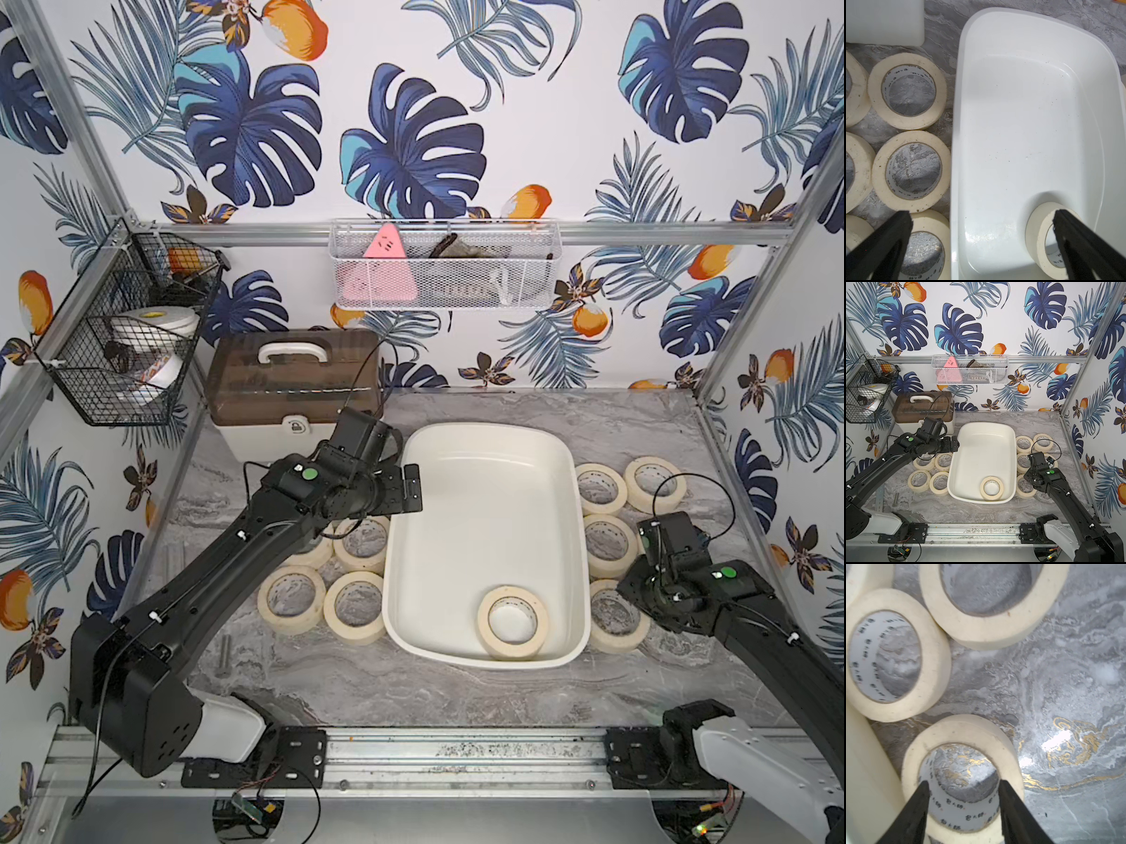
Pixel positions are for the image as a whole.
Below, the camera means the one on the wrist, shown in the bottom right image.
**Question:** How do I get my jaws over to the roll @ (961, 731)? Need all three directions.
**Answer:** left by 0.4 centimeters, up by 0.5 centimeters, forward by 4.9 centimeters

